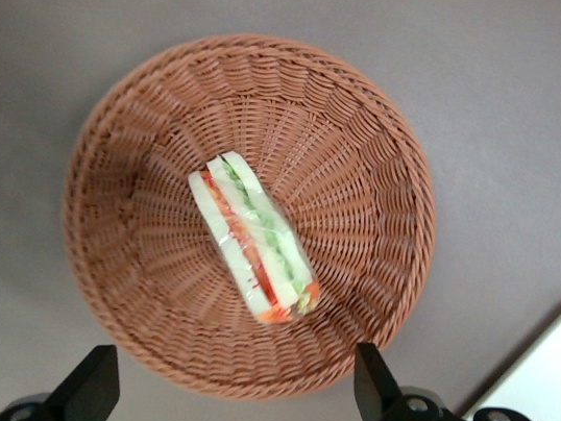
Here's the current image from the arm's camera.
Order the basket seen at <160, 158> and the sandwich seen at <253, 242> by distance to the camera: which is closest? The sandwich, by the look of it.
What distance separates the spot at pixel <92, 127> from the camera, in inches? Roughly 12.0 in.
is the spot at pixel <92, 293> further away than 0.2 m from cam yes
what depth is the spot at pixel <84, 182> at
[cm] The camera is 31.7 cm from the spot at pixel <84, 182>.
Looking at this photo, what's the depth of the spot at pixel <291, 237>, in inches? The camera is 10.7 in from the spot at pixel <291, 237>.
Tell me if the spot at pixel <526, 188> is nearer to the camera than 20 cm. no
